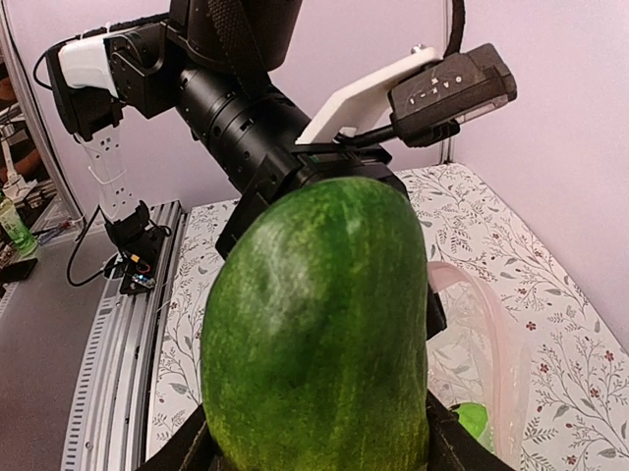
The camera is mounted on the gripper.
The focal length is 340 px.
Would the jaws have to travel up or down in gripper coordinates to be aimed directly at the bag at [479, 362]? down
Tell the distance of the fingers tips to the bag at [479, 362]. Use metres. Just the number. 0.392
